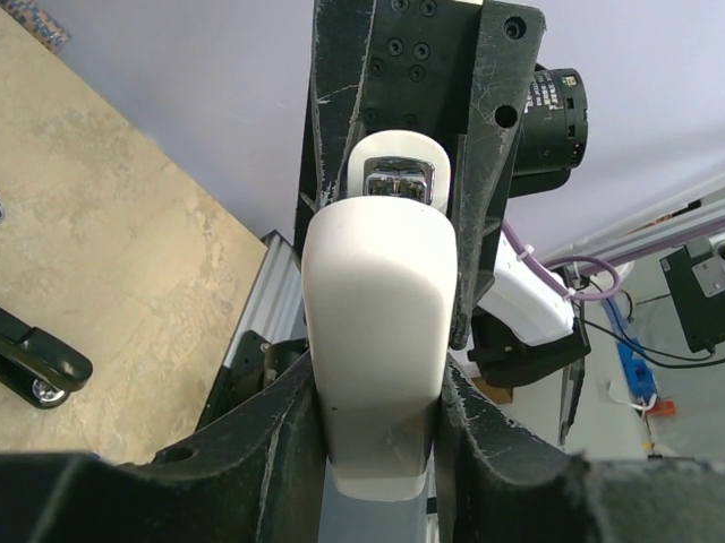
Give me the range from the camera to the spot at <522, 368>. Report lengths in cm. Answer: roughly 49.7 centimetres
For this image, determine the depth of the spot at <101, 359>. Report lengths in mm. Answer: roughly 555 millimetres
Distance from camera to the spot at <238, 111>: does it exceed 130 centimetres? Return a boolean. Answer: false
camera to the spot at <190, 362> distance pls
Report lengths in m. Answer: roughly 0.642 metres
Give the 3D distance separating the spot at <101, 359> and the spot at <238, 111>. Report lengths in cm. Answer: roughly 37.5 centimetres
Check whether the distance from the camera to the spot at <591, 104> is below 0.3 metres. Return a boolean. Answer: false
